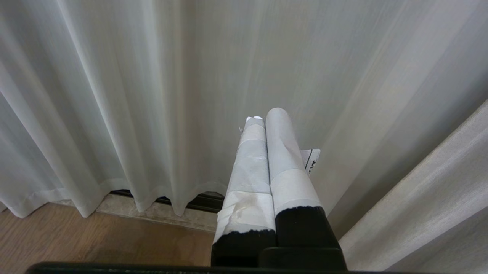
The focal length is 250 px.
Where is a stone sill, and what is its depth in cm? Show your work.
Pixel: (160, 213)
Edge pixels: (155, 221), (159, 203)
Size in the image = sqrt((159 - 155)**2 + (221 - 203)**2) = 18 px
Actual size ~ 7.2 cm
Depth = focal length * actual size / size in the image = 250 * 7.2 / 18 = 100.0 cm
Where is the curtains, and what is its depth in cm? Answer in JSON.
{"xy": [152, 95], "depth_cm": 57.6}
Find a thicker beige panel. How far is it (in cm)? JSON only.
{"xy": [438, 198], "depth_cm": 48.4}
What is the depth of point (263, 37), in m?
0.511
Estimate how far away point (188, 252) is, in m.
0.899
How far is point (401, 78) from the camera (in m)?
0.454
